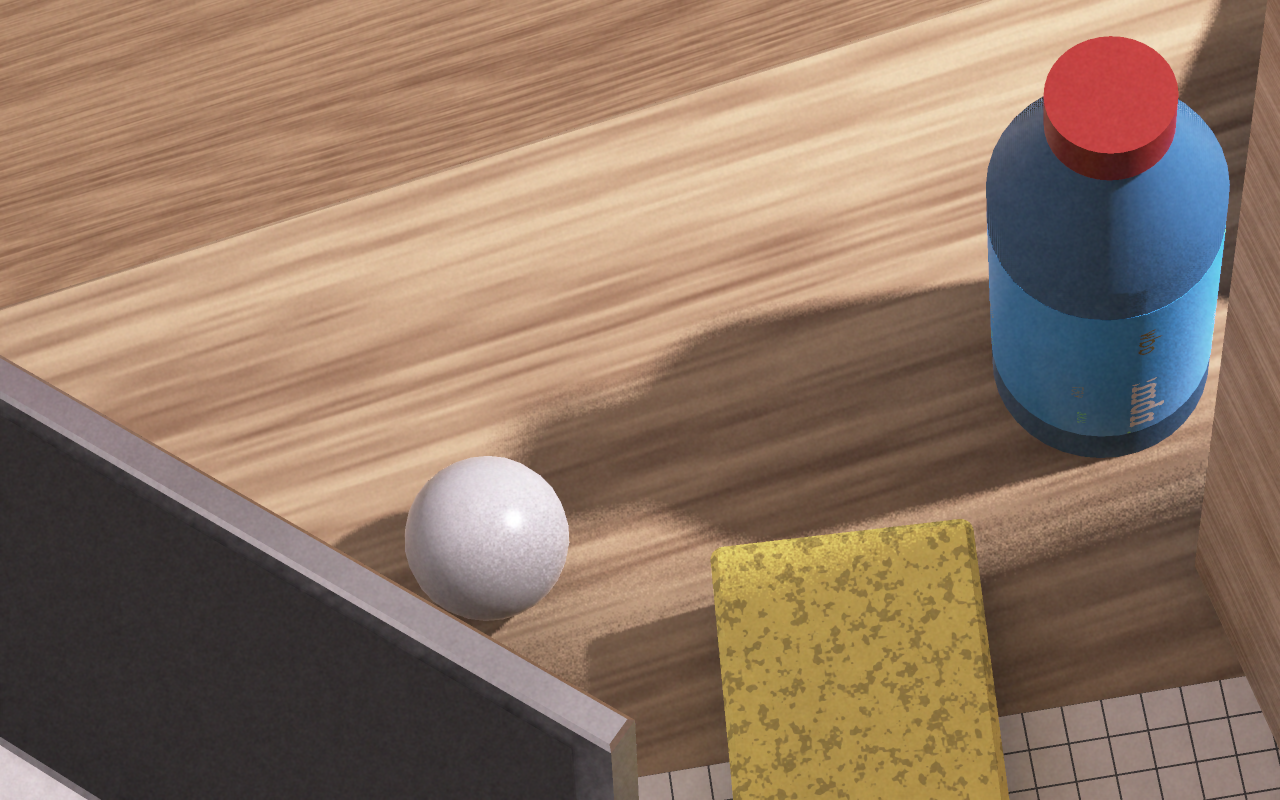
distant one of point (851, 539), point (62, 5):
Point (62, 5)
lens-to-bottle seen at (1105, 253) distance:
0.71 meters
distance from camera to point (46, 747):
0.77 meters
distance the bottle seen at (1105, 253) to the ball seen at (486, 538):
0.18 meters
